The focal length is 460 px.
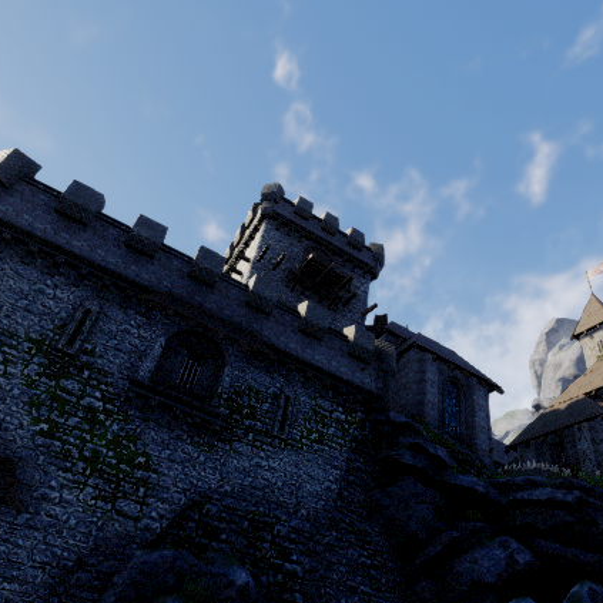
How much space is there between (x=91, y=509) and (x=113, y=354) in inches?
238

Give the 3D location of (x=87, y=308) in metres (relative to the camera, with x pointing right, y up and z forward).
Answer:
(-8.69, -0.37, 18.55)

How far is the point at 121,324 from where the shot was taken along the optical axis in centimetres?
1903

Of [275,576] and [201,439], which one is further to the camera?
[201,439]

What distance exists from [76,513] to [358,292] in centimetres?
2647

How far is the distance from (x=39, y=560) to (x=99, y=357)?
7427mm

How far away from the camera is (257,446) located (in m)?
18.9

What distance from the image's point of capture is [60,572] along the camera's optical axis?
13235 mm

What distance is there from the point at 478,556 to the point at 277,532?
8306 mm

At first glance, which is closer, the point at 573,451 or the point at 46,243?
the point at 46,243

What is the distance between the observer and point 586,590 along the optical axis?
13844 millimetres

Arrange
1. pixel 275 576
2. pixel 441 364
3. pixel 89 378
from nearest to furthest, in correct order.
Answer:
pixel 275 576 < pixel 89 378 < pixel 441 364

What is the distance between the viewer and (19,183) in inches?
785

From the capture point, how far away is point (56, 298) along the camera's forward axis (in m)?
18.3

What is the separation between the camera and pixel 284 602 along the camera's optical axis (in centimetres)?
1516

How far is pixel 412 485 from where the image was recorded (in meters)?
20.5

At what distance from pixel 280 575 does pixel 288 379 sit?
28.1 ft

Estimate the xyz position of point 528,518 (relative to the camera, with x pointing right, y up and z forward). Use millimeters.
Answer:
(10062, -9647, 19234)

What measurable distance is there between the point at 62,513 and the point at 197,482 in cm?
470

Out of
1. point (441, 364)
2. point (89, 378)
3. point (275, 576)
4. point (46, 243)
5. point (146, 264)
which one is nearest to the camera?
point (275, 576)

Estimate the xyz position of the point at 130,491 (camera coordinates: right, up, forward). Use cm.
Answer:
(-615, -681, 1552)

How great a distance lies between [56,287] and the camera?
18.5m

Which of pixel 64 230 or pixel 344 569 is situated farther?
pixel 64 230
